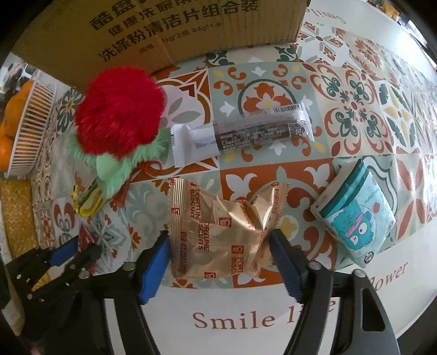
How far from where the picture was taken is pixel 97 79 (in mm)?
73

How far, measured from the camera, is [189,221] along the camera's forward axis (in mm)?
103

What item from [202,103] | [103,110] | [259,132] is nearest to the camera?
[103,110]

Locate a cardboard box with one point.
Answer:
(175, 30)

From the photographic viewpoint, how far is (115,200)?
0.464 ft

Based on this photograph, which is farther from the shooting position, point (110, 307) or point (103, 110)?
point (110, 307)

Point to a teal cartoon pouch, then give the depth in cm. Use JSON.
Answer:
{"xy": [358, 218], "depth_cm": 8.6}

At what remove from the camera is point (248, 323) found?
0.124 metres

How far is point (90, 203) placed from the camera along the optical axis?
0.131 meters

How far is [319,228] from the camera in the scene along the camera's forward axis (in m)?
0.117

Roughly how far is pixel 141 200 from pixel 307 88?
18.1 centimetres

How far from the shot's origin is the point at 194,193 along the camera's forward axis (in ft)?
0.341

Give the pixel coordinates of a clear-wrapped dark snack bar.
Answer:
[243, 134]

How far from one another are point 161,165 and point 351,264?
19.6cm

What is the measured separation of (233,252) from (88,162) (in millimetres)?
122

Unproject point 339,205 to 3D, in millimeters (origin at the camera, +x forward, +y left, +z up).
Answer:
(89, -77, -11)

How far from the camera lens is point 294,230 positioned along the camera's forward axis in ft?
0.392

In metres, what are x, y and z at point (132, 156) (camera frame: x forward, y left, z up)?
(0.111, 0.066, 0.024)

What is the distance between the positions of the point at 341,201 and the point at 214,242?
0.087 m
